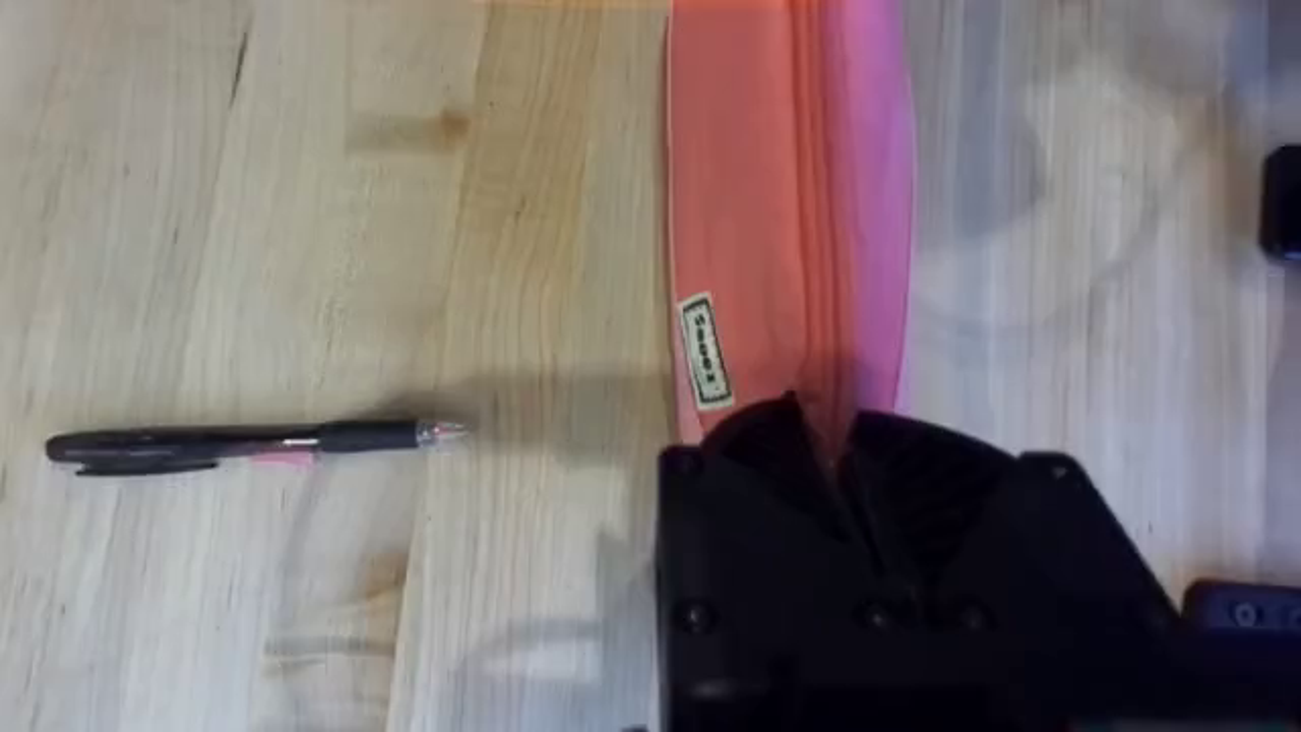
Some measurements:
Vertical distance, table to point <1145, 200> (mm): 0
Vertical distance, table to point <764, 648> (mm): 185
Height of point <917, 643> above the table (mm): 188
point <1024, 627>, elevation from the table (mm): 189
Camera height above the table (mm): 277
